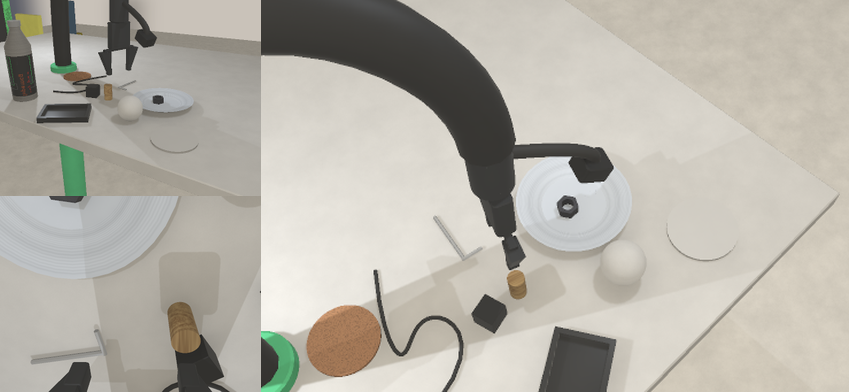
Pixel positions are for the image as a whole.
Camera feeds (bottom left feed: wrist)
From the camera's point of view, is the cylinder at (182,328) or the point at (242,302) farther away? point at (242,302)
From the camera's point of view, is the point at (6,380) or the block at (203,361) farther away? point at (6,380)
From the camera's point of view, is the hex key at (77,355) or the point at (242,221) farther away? hex key at (77,355)
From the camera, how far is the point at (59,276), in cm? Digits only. 16.4
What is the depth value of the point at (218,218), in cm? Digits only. 14.9
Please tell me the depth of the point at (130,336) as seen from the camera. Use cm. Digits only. 20.5
